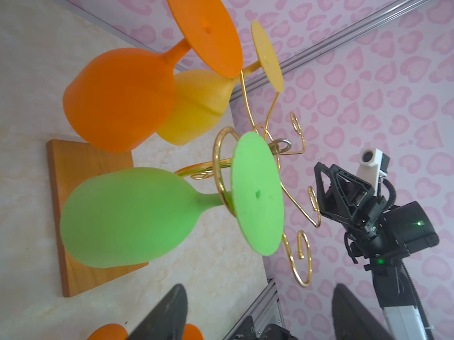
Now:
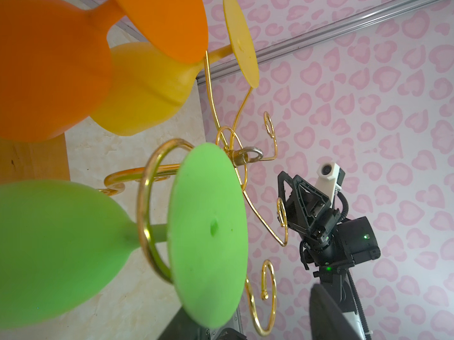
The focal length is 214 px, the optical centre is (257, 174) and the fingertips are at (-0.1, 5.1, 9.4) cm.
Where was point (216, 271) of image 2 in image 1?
[261, 221]
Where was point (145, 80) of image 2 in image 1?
[195, 98]
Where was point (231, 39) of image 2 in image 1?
[259, 56]
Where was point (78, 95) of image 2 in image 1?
[155, 113]
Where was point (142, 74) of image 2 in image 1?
[192, 94]
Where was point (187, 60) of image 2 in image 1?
[229, 75]
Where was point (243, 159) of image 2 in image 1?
[275, 150]
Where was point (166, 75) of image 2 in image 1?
[210, 93]
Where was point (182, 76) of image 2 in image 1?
[222, 92]
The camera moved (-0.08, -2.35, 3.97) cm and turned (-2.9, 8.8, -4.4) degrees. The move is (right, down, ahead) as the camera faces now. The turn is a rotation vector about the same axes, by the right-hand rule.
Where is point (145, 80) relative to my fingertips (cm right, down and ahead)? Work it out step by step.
Same point in image 1: (195, 98)
Lens distortion: small
Corrected for the turn = (195, 98) rotated by (2.9, -8.8, 4.4) degrees = (163, 74)
Parallax in x = 163 − 145 = 18 px
Pixels from centre = 163 − 257 = -94 px
Depth = (focal length × move right − pixels from centre × move ahead) ÷ parallax = (214 × (-0.08) − (-94) × 3.97) ÷ 18 = (-17.12 − (-373.18)) ÷ 18 = 356.06 ÷ 18 = 19.8 cm
Right of the camera ≈ -10.4 cm
Down from the camera ≈ -8.2 cm
Offset = (right, down, depth) − fingertips = (-10.4, -8.2, 19.8) − (-0.1, 5.1, 9.4) = (-10.3, -13.3, 10.4) cm
Is that point where the fingertips would close? no
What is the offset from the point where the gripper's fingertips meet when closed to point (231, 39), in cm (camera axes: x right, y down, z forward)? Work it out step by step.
Same point in image 1: (259, 56)
Lens distortion: small
Corrected for the turn = (259, 56) rotated by (2.9, -8.8, 4.4) degrees = (235, 40)
Parallax in x = 235 − 231 = 4 px, too small to triangulate
Depth ≈ 16.9 cm
Right of the camera ≈ -2.0 cm
Down from the camera ≈ -10.0 cm
Offset = (right, down, depth) − fingertips = (-2.0, -10.0, 16.9) − (-0.1, 5.1, 9.4) = (-1.9, -15.1, 7.5) cm
Is that point where the fingertips would close? no
